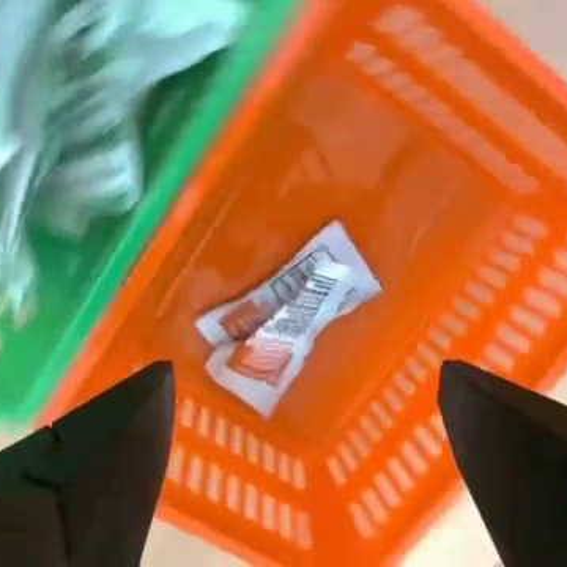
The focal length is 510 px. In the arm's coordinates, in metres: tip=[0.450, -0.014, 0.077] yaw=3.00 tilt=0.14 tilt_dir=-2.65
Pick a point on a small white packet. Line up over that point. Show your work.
Small white packet: pixel (255, 367)
Where the gripper would land: (264, 292)
Error right in the picture ~ -0.003 m
Error up in the picture ~ -0.029 m
Picture right, in the arm's axes = (cos(yaw), sin(yaw)) = (cos(3.00), sin(3.00)) = (-0.990, 0.141)
Picture up, in the arm's axes = (-sin(yaw), cos(yaw)) = (-0.141, -0.990)
Move = error right * picture right + error up * picture up = -0.003 * (-0.990, 0.141) + (-0.029) * (-0.141, -0.990) = (0.007, 0.028) m
New position = tip + move = (0.450, -0.014) + (0.007, 0.028) = (0.457, 0.014) m
Length of the move = sqrt(0.007**2 + 0.028**2) = 0.029 m
Lined up before the move (within 0.02 m)? 0.029 >= 0.02, so no
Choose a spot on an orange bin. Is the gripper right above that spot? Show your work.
Orange bin: pixel (408, 133)
Where the gripper would land: (264, 292)
Error right in the picture ~ 0.048 m
Error up in the picture ~ 0.052 m
Picture right, in the arm's axes = (cos(yaw), sin(yaw)) = (cos(3.00), sin(3.00)) = (-0.990, 0.141)
Picture up, in the arm's axes = (-sin(yaw), cos(yaw)) = (-0.141, -0.990)
Move = error right * picture right + error up * picture up = 0.048 * (-0.990, 0.141) + 0.052 * (-0.141, -0.990) = (-0.055, -0.045) m
New position = tip + move = (0.450, -0.014) + (-0.055, -0.045) = (0.395, -0.059) m
Length of the move = sqrt((-0.055)**2 + (-0.045)**2) = 0.071 m
Lined up (within 0.02 m)? 0.071 >= 0.02, so no
